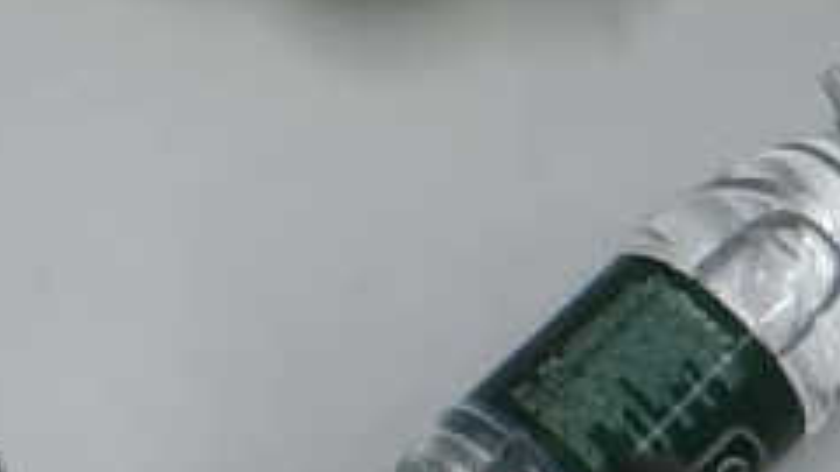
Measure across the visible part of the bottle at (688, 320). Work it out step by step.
True size ≈ 5.6 cm
Edge pixels: (624, 252), (799, 438)
Size in the image = √((799 - 624)² + (438 - 252)²) = 255 px
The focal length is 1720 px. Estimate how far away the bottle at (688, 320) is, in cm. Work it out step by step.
Depth = focal length × true size / size in the image = 1720 × 5.6 / 255 = 37.8 cm
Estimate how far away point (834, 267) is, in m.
0.396
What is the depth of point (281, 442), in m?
0.430
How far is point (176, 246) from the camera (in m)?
0.450
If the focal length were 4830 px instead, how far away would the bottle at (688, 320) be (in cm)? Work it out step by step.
Depth = focal length × true size / size in the image = 4830 × 5.6 / 255 = 106.1 cm
